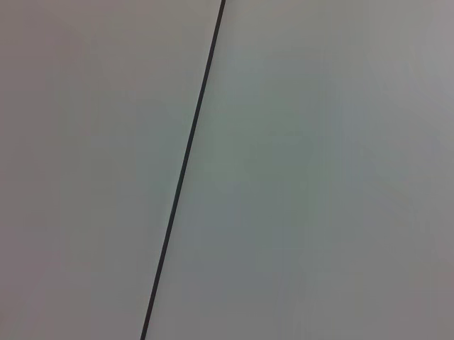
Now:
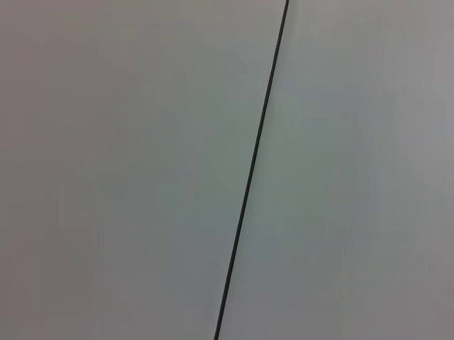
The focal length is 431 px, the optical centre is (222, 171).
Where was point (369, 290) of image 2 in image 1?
[325, 201]
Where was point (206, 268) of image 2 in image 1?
[153, 180]
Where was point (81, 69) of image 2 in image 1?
out of view
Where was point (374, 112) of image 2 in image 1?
[342, 12]
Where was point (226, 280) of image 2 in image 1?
[175, 193]
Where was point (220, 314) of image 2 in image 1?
[169, 228]
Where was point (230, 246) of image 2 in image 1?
[181, 157]
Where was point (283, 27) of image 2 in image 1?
out of view
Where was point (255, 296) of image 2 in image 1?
[205, 209]
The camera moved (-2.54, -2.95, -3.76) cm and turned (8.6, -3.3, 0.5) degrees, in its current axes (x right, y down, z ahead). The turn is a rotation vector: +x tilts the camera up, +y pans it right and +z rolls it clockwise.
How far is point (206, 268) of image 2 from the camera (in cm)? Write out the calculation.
Same point in image 1: (153, 180)
Lens distortion: small
Without the rotation = (153, 180) rotated by (-8.6, 3.3, -0.5) degrees = (178, 246)
Parallax in x = 178 - 206 = -28 px
Pixels from centre = 178 - 222 = -44 px
Depth = (focal length * move right - pixels from centre * move ahead) / parallax = (431 * (-2.54) - (-44) * (-3.76)) / (-28) = (-1094.74 - 165.44) / (-28) = -1260.18 / (-28) = 45.0 cm
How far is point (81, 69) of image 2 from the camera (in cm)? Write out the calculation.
Same point in image 1: out of view, so can't triangulate
Estimated depth ≈ 49.2 cm
